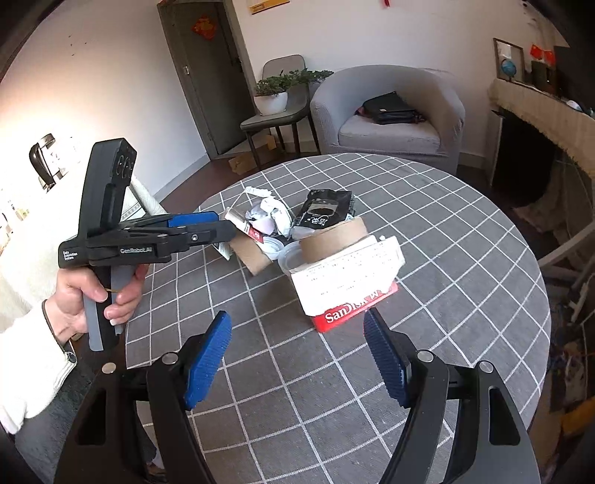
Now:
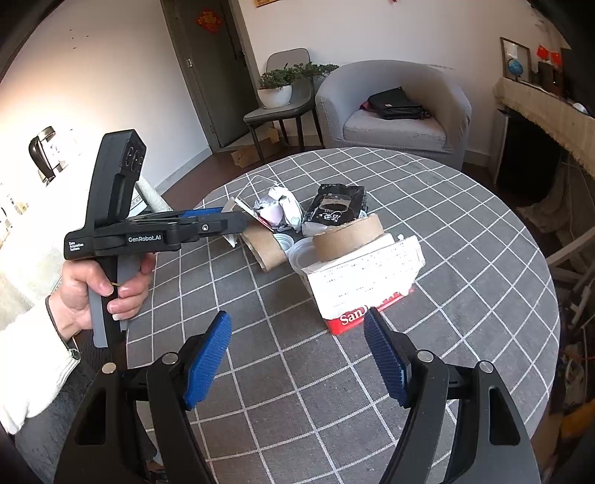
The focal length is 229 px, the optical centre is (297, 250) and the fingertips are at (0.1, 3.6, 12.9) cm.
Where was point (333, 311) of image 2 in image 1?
[316, 308]
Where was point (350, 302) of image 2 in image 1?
[332, 300]
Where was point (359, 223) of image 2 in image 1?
[343, 226]
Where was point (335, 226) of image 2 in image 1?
[321, 229]
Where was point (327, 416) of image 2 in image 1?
[313, 410]
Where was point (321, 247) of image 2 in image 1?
[307, 249]
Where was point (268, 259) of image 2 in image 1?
[256, 263]
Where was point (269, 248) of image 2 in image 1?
[257, 254]
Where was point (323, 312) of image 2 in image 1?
[306, 309]
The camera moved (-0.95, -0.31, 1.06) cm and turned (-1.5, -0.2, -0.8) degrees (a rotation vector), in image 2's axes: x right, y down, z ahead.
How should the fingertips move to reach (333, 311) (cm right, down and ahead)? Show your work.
Same point in image 1: (316, 308)
Lens distortion: small
Without the rotation = (316, 308) rotated by (1.5, 0.2, 0.8) degrees = (316, 302)
Parallax in x = 316 − 333 = -17 px
Pixels from centre = 316 − 297 = 19 px
Depth = (focal length × move right − pixels from centre × move ahead) ÷ parallax = (229 × (-0.95) − 19 × 1.06) ÷ (-17) = (-217.55 − 20.14) ÷ (-17) = -237.69 ÷ (-17) = 14.0 cm
Right of the camera = (x − centre x) × depth ÷ focal length = (333 − 297) × 14.0 ÷ 229 = 2.2 cm
Down from the camera = (y − centre y) × depth ÷ focal length = (311 − 250) × 14.0 ÷ 229 = 3.7 cm
Offset = (right, down, depth) − fingertips = (2.2, 3.7, 14.0) − (0.1, 3.6, 12.9) = (2.1, 0.1, 1.1) cm
Would closing now pinch that exact spot? maybe
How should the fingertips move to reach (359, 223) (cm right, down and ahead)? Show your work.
Same point in image 1: (343, 226)
Lens distortion: too large to triangulate
Depth by eye ≈ 16.3 cm
Right of the camera ≈ 4.6 cm
Down from the camera ≈ -2.0 cm
Offset = (right, down, depth) − fingertips = (4.6, -2.0, 16.3) − (0.1, 3.6, 12.9) = (4.5, -5.6, 3.4) cm
Would closing now pinch that exact spot? no
